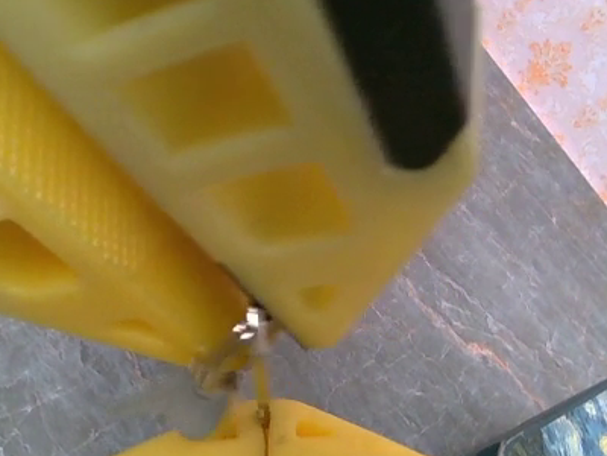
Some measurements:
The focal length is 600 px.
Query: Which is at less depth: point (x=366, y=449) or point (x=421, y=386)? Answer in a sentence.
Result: It looks like point (x=366, y=449) is nearer.
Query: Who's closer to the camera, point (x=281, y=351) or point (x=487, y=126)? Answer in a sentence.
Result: Point (x=281, y=351) sits closer.
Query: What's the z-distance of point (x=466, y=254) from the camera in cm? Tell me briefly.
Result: About 41.5 centimeters.
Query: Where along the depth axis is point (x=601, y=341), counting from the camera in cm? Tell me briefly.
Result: Approximately 43.7 centimeters.
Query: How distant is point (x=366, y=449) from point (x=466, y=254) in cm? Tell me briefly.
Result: Estimated: 35.6 centimeters.
